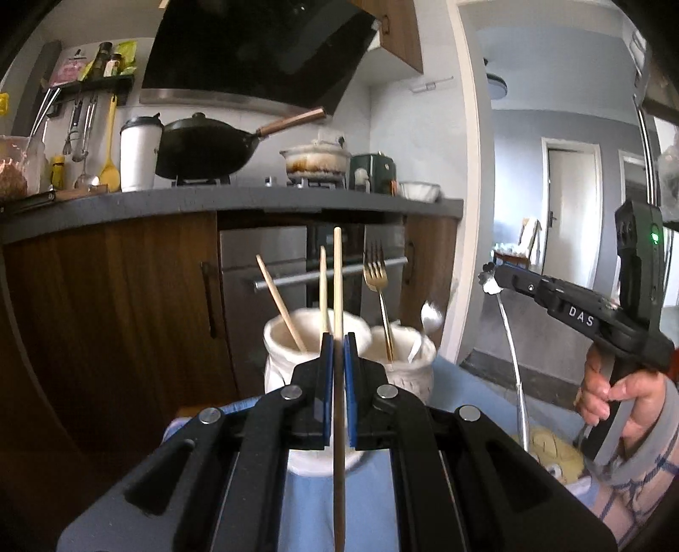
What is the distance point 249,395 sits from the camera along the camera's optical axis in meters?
0.560

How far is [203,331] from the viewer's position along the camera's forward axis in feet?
1.508

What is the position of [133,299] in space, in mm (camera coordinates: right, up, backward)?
(-356, -37, -356)

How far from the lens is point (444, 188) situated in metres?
1.119

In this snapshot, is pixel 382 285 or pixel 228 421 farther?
pixel 382 285

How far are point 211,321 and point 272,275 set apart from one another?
0.163 m

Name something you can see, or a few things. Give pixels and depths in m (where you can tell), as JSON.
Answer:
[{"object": "blue cartoon-print cloth", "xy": [463, 395], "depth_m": 0.322}, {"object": "white two-cup ceramic holder", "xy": [280, 357], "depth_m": 0.171}, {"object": "spoon", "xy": [430, 316], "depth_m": 0.270}, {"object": "thin silver utensil", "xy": [512, 357]}, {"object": "gold fork", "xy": [378, 280], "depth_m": 0.305}, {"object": "wooden chopstick", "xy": [338, 280]}]

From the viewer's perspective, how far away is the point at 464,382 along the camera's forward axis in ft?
1.152

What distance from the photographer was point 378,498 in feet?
0.588

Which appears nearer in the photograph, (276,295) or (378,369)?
(378,369)

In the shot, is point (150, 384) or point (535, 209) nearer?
point (150, 384)

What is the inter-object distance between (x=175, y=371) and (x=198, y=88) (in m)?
0.954

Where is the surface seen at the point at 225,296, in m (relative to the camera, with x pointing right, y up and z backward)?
(-0.218, -0.034, -0.482)

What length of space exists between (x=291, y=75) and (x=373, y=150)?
69.3 cm

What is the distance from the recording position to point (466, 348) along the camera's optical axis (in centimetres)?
127.4

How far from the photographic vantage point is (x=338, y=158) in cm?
84.7

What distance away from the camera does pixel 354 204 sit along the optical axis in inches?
24.51

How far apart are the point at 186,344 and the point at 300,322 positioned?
343 mm
